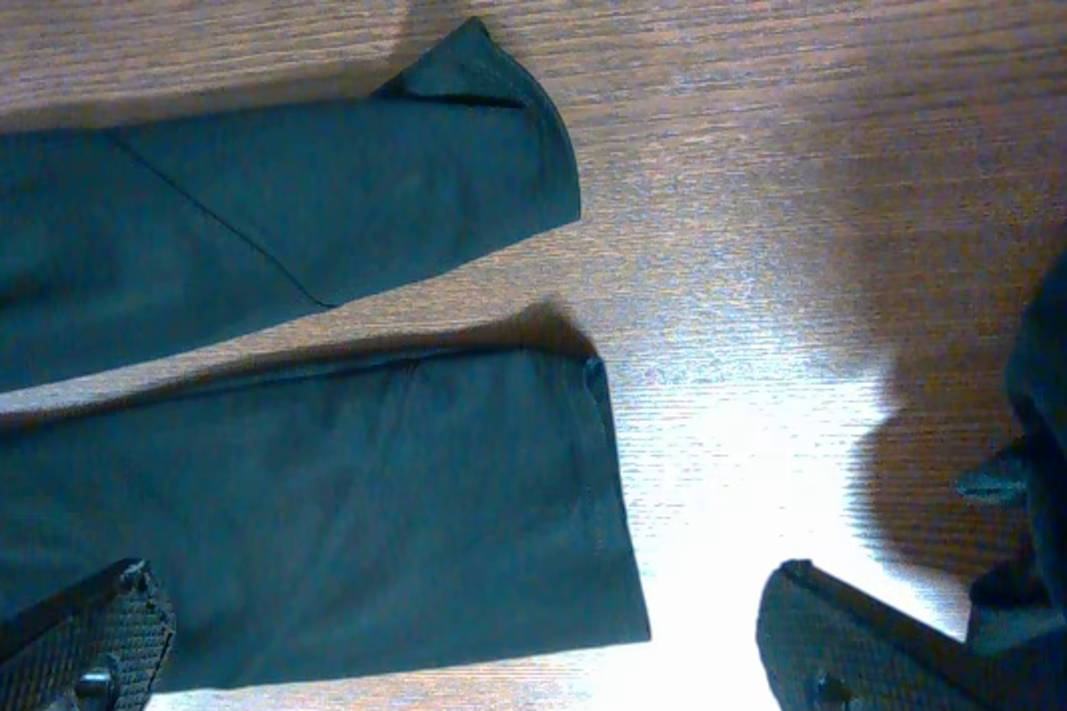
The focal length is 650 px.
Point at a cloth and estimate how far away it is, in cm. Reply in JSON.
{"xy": [51, 257], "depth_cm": 23.4}
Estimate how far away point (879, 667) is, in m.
0.070
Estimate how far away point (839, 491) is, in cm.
23.5
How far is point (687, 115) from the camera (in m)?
0.205
